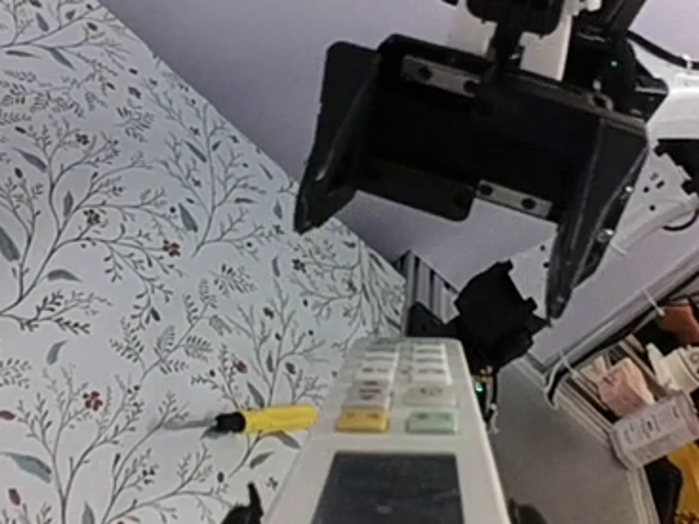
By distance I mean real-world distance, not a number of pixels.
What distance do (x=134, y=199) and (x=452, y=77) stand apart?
0.362m

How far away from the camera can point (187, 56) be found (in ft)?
2.534

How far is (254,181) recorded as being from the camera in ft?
2.299

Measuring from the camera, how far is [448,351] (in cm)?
18.8

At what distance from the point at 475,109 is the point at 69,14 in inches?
22.27

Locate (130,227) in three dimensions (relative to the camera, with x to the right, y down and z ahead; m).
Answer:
(-0.179, -0.026, 0.511)

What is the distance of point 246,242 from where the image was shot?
618 mm

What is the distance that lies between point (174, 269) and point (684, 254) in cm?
67.7

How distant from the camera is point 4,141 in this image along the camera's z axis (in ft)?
1.490

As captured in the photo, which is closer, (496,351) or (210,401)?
(210,401)

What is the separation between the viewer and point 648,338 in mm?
1448

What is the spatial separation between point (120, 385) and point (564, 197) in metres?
0.302

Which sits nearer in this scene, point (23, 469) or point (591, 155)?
point (591, 155)

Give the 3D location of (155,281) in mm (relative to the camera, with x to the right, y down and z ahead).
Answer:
(-152, 16, 494)

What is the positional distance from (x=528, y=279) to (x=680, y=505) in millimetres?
936

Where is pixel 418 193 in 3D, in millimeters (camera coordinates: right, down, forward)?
(29, -29, 275)

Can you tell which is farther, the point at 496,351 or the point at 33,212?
the point at 496,351

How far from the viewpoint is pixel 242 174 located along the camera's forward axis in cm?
69.5

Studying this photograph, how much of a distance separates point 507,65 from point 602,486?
0.765 meters

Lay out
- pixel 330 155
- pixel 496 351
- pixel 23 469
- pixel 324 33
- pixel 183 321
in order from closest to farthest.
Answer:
pixel 330 155
pixel 23 469
pixel 183 321
pixel 496 351
pixel 324 33

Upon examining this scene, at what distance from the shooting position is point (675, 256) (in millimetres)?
823

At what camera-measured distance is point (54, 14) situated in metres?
0.609

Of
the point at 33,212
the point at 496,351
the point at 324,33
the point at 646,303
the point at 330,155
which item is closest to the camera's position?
the point at 330,155
